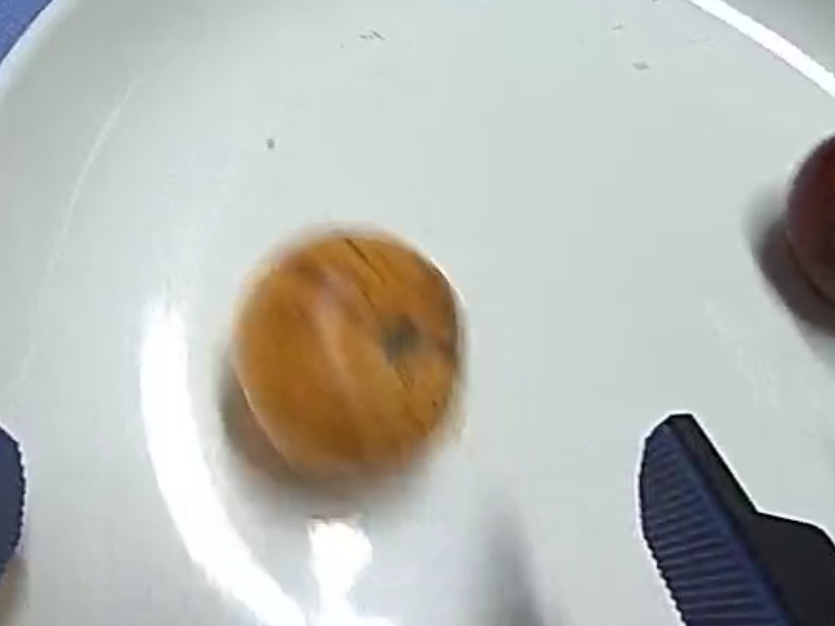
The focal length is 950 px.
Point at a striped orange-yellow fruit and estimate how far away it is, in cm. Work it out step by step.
Position in the image: (350, 329)
Edge pixels: (347, 231), (347, 476)
Apparent span = 476 − 231 = 245 px
Physical span ≈ 3.9 cm
Distance from the camera = focal length × physical span ÷ apparent span = 950 × 3.9 ÷ 245 = 15.1 cm
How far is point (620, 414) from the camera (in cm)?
17.5
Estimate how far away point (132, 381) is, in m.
0.163
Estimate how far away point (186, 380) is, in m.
0.167
